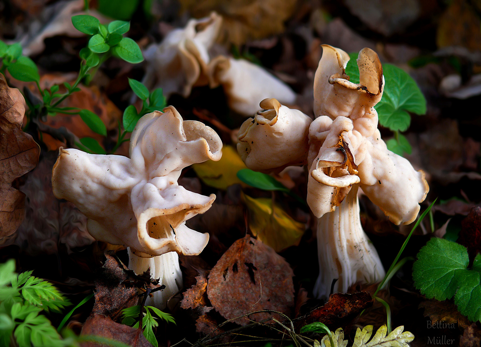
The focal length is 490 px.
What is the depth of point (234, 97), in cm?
31.9
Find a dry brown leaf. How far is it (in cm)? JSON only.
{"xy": [250, 282], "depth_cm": 21.0}
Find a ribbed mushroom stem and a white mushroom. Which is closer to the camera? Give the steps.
Ribbed mushroom stem: pixel (344, 249), depth: about 21.5 cm
White mushroom: pixel (353, 169), depth: about 18.5 cm
Comparison: 18.5 < 21.5
Closer: white mushroom
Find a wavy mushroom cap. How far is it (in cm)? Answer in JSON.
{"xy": [141, 185], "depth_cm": 17.8}
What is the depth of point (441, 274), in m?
0.201
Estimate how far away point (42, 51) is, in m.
0.319
